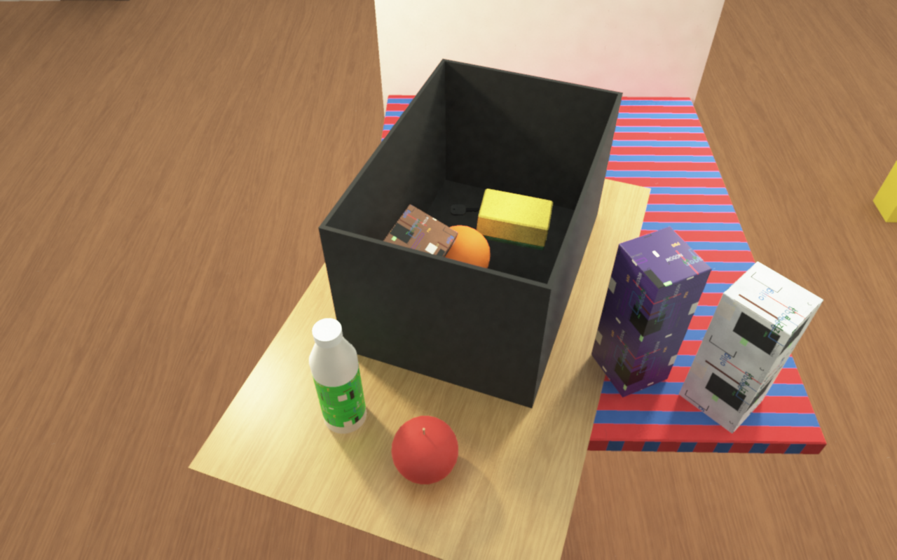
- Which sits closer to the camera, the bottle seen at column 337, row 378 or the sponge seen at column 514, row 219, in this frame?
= bottle
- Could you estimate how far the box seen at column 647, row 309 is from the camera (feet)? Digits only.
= 2.4
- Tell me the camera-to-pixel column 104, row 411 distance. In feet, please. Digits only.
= 5.6
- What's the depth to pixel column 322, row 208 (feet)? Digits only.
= 7.2
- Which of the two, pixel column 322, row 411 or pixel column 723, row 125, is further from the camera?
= pixel column 723, row 125
